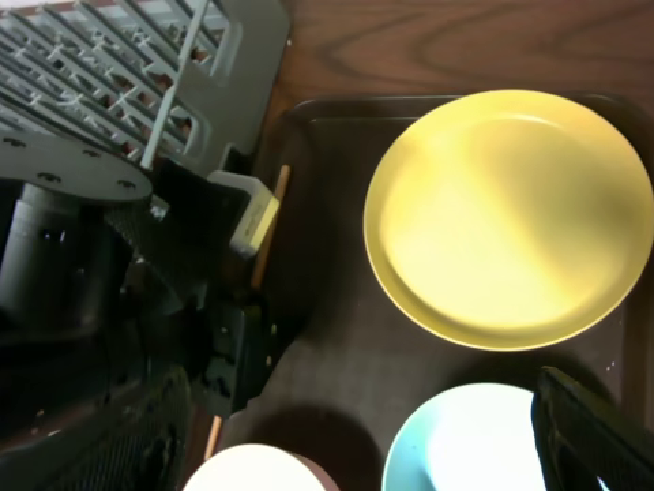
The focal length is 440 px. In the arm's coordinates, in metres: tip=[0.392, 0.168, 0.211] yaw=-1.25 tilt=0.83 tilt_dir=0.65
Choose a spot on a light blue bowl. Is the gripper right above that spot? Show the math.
Light blue bowl: at (463, 443)
Going straight down, the gripper lands at: (463, 404)
Offset right in the picture ≈ -0.003 m
Offset up in the picture ≈ -0.023 m
Picture right, in the arm's axes = (cos(yaw), sin(yaw)) = (cos(-1.25), sin(-1.25)) = (0.315, -0.949)
Picture up, in the arm's axes = (-sin(yaw), cos(yaw)) = (0.949, 0.315)
Move = offset right * picture right + offset up * picture up = -0.003 * (0.315, -0.949) + (-0.023) * (0.949, 0.315) = (-0.023, -0.004) m
Goal = tip + move = (0.392, 0.168) + (-0.023, -0.004) = (0.369, 0.164) m
Distance to move = sqrt((-0.023)^2 + (-0.004)^2) = 0.023 m
Lined up (within 0.02 m)? 0.023 >= 0.02, so no
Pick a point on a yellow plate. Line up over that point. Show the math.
Yellow plate: at (510, 216)
Going straight down, the gripper lands at: (463, 404)
Offset right in the picture ≈ 0.039 m
Offset up in the picture ≈ 0.124 m
Picture right, in the arm's axes = (cos(yaw), sin(yaw)) = (cos(-1.25), sin(-1.25)) = (0.315, -0.949)
Picture up, in the arm's axes = (-sin(yaw), cos(yaw)) = (0.949, 0.315)
Move = offset right * picture right + offset up * picture up = 0.039 * (0.315, -0.949) + 0.124 * (0.949, 0.315) = (0.130, 0.002) m
Goal = tip + move = (0.392, 0.168) + (0.130, 0.002) = (0.522, 0.170) m
Distance to move = sqrt(0.130^2 + 0.002^2) = 0.130 m
Lined up before moving (within 0.02 m)? 0.130 >= 0.02, so no
